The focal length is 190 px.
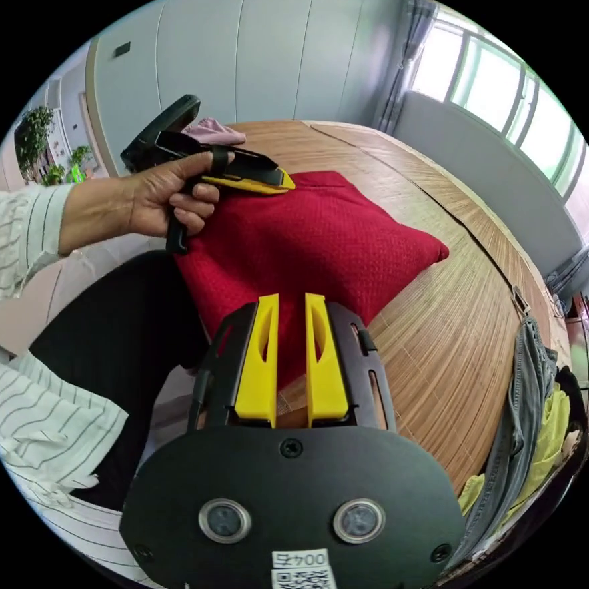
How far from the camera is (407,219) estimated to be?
0.420 m

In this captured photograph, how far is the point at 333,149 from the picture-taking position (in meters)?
0.621

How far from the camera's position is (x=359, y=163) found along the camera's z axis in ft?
1.883

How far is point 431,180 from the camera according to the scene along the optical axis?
674 mm

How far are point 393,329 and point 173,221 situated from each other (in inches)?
12.99

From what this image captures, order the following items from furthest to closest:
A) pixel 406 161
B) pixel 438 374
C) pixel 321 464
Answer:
1. pixel 406 161
2. pixel 438 374
3. pixel 321 464

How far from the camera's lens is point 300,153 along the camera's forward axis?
557 millimetres

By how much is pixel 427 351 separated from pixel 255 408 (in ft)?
0.978

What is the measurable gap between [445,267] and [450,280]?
3.6cm

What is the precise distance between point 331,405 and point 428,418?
262 millimetres

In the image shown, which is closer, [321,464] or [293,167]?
[321,464]

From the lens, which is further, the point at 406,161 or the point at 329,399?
the point at 406,161

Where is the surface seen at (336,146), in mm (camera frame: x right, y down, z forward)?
(180, -647, 656)

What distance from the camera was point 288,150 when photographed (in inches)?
22.11

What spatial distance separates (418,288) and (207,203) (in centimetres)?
36.5

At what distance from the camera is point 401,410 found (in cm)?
19.5

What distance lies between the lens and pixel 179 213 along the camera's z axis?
17.2 cm

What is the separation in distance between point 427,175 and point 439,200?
329mm

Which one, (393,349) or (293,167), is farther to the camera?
(293,167)

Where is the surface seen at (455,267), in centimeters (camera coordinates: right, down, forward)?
(40.4, -7.4, 36.2)

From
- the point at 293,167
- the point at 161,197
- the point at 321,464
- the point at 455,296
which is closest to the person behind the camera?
the point at 321,464

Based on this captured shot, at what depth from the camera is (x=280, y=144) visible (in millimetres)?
596

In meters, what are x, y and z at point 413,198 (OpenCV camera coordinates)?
(0.393, -0.325, 0.501)
